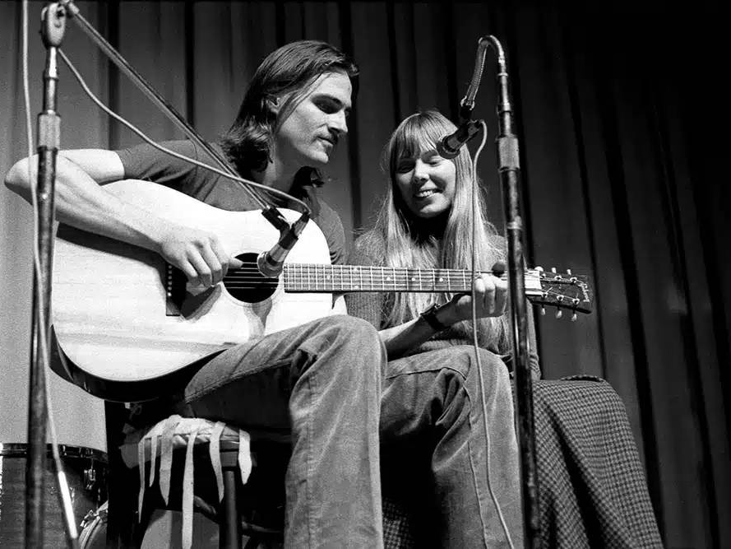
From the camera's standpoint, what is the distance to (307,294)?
1810mm

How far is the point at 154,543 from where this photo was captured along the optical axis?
2.31 m

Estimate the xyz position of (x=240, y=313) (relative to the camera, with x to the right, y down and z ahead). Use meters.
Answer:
(-0.25, 0.08, 1.68)

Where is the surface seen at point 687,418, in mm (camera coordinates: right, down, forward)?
(1180, 528, 3115)

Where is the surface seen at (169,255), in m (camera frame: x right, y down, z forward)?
(-0.37, -0.04, 1.59)

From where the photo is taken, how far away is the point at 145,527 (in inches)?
66.1

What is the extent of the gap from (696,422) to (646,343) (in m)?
0.34

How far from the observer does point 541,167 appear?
3234mm

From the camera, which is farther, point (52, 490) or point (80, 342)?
point (52, 490)

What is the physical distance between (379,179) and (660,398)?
4.26ft

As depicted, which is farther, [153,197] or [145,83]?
[153,197]

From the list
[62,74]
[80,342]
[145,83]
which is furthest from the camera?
[62,74]

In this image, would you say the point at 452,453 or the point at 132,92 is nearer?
the point at 452,453

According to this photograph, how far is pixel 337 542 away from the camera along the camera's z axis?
48.6 inches

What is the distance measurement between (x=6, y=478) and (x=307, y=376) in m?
1.10

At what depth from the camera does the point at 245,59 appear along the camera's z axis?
9.70ft

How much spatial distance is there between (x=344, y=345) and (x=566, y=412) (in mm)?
658

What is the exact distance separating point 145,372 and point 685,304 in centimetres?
235

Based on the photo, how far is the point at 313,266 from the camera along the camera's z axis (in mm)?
1815

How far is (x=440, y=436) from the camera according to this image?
65.9 inches

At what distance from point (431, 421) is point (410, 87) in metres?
1.77

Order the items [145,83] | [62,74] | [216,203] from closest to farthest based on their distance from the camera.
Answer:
[145,83] → [216,203] → [62,74]

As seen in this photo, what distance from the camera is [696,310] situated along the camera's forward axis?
10.6ft
